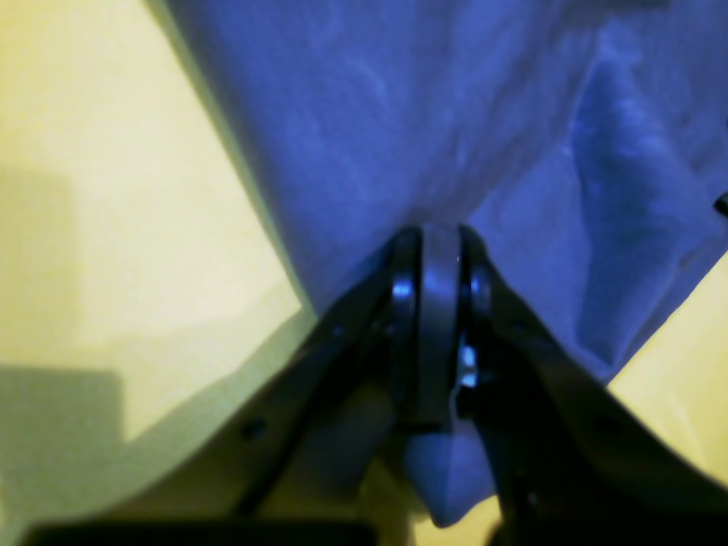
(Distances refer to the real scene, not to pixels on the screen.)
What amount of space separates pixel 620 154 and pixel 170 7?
0.156m

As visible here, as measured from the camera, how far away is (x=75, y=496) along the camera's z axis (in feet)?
0.308

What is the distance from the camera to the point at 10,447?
0.299 ft

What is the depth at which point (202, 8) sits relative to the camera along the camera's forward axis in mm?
111

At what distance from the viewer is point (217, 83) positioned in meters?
0.116

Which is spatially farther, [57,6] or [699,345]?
[699,345]

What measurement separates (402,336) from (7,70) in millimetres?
94

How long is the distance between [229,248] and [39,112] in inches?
1.72

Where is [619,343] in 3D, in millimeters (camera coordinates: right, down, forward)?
(92, 25, 152)

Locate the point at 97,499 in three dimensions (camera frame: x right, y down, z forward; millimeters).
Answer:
(-51, 44, 95)

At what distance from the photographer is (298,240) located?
0.385ft

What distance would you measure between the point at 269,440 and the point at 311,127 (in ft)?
0.267

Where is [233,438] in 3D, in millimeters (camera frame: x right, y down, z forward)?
(-18, 23, 65)

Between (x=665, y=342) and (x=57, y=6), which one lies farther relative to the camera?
(x=665, y=342)

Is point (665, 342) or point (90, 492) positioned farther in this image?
point (665, 342)

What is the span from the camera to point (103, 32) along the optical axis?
0.356 feet

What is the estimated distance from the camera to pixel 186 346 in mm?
106

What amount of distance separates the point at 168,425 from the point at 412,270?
61 millimetres

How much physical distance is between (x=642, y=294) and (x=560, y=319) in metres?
0.036

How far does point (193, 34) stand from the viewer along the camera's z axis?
0.376 feet

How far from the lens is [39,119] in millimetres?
101
